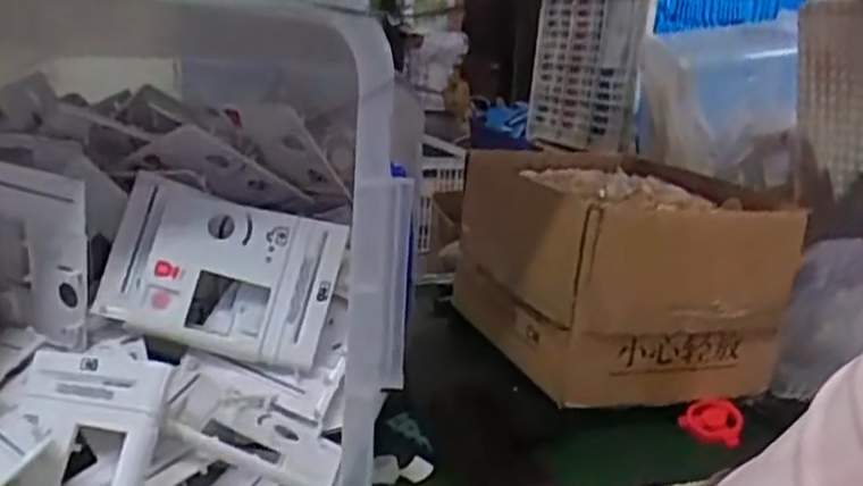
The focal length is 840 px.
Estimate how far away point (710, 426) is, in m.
0.745
